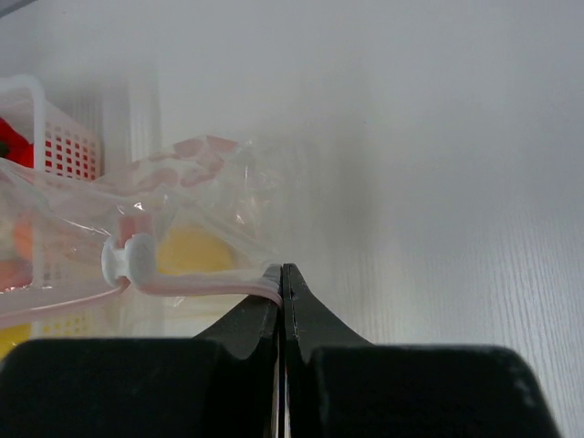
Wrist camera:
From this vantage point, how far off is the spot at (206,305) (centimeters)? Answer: It's about 37.9 centimeters away.
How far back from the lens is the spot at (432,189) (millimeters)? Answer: I'd estimate 300 millimeters.
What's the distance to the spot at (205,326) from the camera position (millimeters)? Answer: Roughly 377 millimeters.
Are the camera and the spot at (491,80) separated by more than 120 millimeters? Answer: Yes
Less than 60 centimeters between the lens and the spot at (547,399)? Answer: Yes
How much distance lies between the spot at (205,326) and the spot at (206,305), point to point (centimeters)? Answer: Close to 2.2 centimeters.
